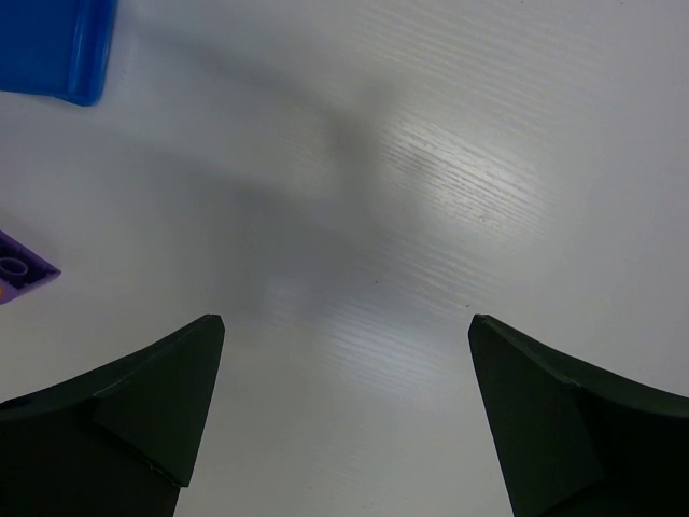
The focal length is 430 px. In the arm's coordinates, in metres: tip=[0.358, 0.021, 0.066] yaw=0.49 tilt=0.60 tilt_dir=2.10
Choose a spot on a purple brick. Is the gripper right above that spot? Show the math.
Purple brick: pixel (22, 270)
Spot straight below the gripper: (349, 265)
Offset right in the image ≈ -0.169 m
Offset up in the image ≈ 0.000 m
Image right, in the arm's axes = (cos(yaw), sin(yaw)) = (cos(0.49), sin(0.49)) = (0.882, 0.471)
Image up, in the arm's axes = (-sin(yaw), cos(yaw)) = (-0.471, 0.882)
Move = offset right × image right + offset up × image up = -0.169 × (0.882, 0.471) + 0.000 × (-0.471, 0.882) = (-0.149, -0.080) m
Goal = tip + move = (0.358, 0.021) + (-0.149, -0.080) = (0.209, -0.059) m
Length of the move = √((-0.149)² + (-0.080)²) = 0.169 m
Lined up (within 0.02 m)? 0.169 ≥ 0.02, so no
